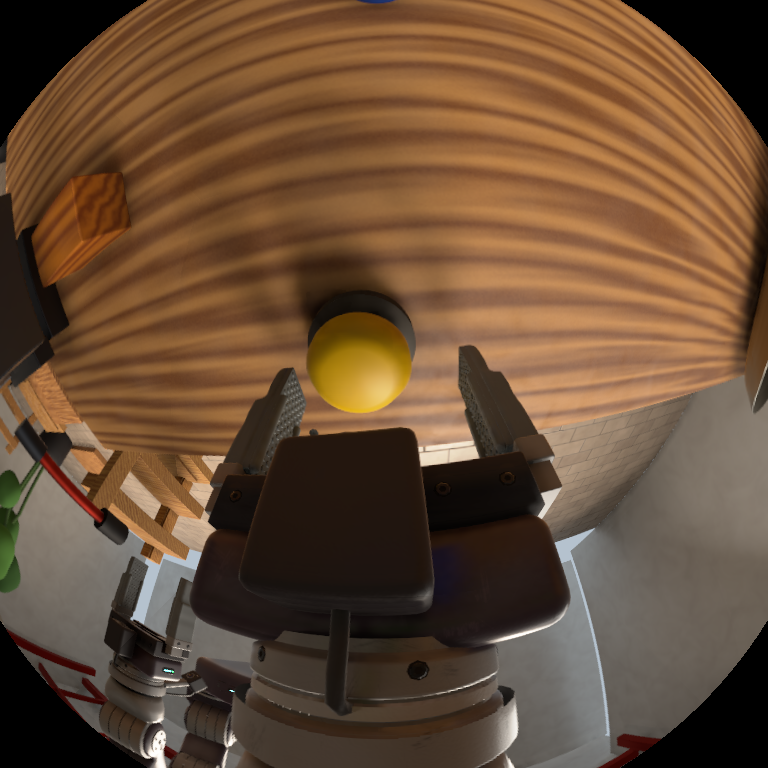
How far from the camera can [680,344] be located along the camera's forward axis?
0.168 metres

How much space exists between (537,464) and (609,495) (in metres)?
3.557

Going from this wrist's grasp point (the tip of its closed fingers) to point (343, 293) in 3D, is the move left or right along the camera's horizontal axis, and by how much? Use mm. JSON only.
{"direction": "left", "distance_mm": 20}

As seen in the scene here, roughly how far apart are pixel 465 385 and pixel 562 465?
2144 mm

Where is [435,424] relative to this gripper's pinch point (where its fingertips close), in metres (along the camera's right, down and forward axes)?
(0.046, 0.038, 0.062)

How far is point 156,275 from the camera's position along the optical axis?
13.8 centimetres

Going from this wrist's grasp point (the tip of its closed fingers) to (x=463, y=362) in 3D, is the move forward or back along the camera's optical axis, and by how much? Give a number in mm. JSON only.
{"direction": "back", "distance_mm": 21}

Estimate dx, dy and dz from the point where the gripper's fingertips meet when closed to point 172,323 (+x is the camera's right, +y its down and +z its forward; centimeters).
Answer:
(-15.9, -4.2, 0.3)

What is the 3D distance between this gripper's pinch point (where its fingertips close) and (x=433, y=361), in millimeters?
48

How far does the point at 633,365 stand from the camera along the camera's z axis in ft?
0.609

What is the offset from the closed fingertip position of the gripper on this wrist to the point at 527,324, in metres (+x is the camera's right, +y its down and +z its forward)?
(0.103, -0.037, 0.009)

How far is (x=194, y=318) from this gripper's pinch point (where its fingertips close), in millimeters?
141

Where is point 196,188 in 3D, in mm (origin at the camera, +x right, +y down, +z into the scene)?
(-116, -121, 109)

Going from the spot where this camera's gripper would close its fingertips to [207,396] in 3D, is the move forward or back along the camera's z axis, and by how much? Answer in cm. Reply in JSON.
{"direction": "forward", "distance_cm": 4.3}

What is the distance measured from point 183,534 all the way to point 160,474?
348.8 cm

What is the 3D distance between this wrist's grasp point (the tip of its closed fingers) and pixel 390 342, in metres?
0.032

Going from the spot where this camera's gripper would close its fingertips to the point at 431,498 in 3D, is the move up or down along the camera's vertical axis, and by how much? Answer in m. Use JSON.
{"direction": "down", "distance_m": 0.033}

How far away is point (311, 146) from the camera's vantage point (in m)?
0.104

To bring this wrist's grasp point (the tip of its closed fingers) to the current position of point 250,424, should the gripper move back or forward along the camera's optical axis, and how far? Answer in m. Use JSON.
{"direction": "back", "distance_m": 0.045}

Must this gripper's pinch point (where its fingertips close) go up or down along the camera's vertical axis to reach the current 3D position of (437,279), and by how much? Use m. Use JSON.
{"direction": "up", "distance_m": 0.058}
